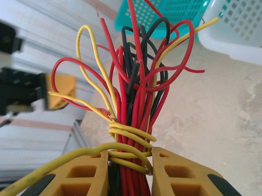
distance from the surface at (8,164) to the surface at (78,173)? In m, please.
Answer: 0.783
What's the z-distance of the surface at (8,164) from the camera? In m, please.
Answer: 0.650
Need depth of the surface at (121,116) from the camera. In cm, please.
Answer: 9.7
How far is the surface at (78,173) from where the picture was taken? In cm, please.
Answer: 7.2
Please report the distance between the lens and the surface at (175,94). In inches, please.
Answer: 14.1
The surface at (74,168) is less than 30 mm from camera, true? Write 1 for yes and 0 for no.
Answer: 0
